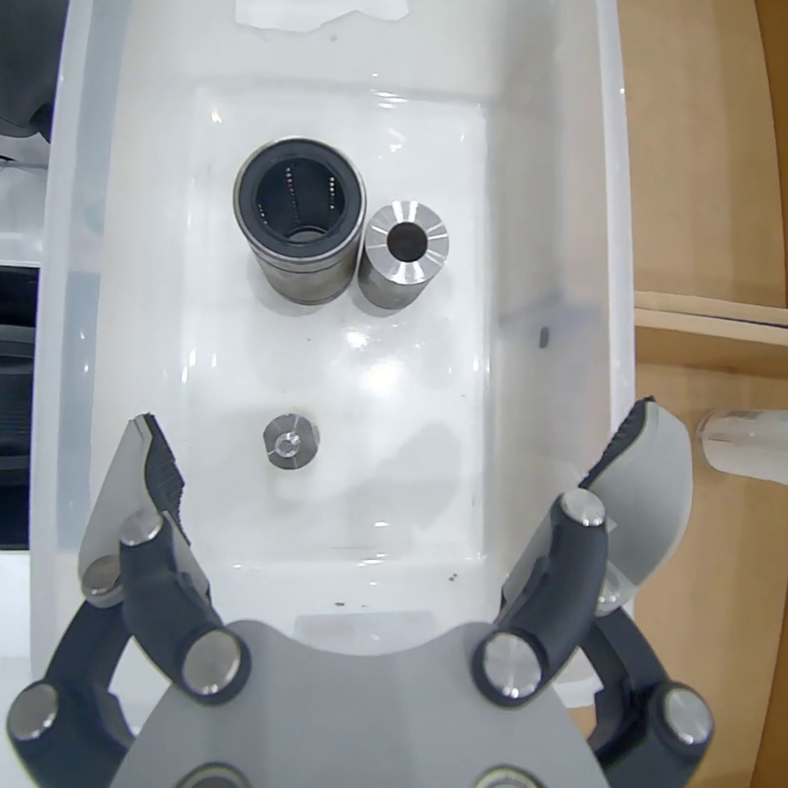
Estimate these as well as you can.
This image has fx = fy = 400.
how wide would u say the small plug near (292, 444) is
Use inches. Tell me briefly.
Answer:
The small plug near (292, 444) measures 1in across.
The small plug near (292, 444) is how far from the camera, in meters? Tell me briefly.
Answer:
The depth of the small plug near (292, 444) is 0.17m.
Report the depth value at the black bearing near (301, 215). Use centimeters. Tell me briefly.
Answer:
The camera sees the black bearing near (301, 215) at a depth of 19cm.
